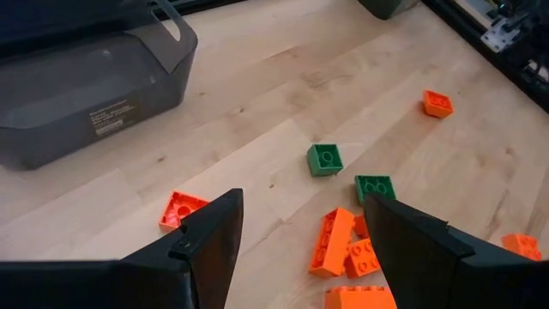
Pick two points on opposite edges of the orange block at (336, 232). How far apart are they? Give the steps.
True span ~ 6.9 cm
Endpoints: (324, 277), (343, 209)
Apparent span = sqrt((343 - 324)**2 + (277 - 209)**2) = 71 px
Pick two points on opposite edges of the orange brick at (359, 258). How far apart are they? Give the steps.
True span ~ 3.3 cm
Endpoints: (354, 242), (365, 275)
Apparent span = sqrt((365 - 354)**2 + (275 - 242)**2) = 35 px
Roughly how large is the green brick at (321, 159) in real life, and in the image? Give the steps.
True span ~ 3.9 cm
Endpoints: (308, 162), (339, 156)
Apparent span = sqrt((339 - 308)**2 + (162 - 156)**2) = 32 px
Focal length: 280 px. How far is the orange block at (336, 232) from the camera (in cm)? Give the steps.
Distance = focal length * true span / apparent span = 280 * 6.9 / 71 = 27.2 cm
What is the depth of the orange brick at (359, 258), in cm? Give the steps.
Distance = focal length * true span / apparent span = 280 * 3.3 / 35 = 26.4 cm
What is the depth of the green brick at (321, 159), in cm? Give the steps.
Distance = focal length * true span / apparent span = 280 * 3.9 / 32 = 34.1 cm
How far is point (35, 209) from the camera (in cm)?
23.1
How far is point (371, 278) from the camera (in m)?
0.295
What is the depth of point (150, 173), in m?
0.274
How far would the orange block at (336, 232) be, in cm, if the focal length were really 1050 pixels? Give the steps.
Distance = focal length * true span / apparent span = 1050 * 6.9 / 71 = 102.0 cm
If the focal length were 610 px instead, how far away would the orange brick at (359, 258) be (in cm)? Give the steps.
Distance = focal length * true span / apparent span = 610 * 3.3 / 35 = 57.5 cm
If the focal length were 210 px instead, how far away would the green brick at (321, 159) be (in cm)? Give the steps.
Distance = focal length * true span / apparent span = 210 * 3.9 / 32 = 25.6 cm
